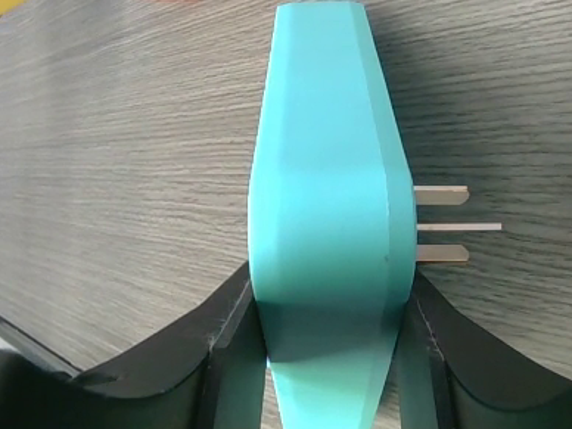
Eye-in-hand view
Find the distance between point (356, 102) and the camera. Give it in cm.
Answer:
12.9 cm.
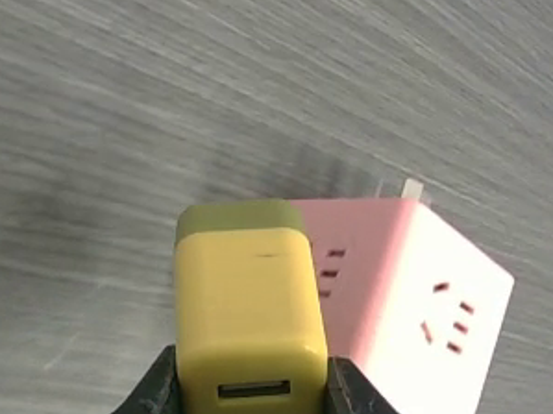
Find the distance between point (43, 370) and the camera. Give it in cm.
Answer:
18.9 cm.
